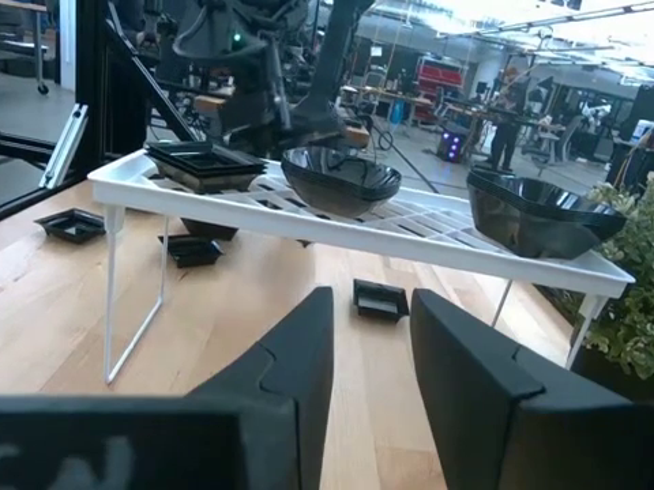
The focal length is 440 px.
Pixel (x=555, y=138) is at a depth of 4.1 meters.
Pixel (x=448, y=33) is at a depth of 3.9 meters.
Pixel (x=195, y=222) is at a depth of 0.6 meters.
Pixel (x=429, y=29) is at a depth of 3.9 meters.
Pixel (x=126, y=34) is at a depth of 0.7 meters.
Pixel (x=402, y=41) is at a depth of 4.0 meters.
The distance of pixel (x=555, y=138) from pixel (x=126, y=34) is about 4.2 meters.
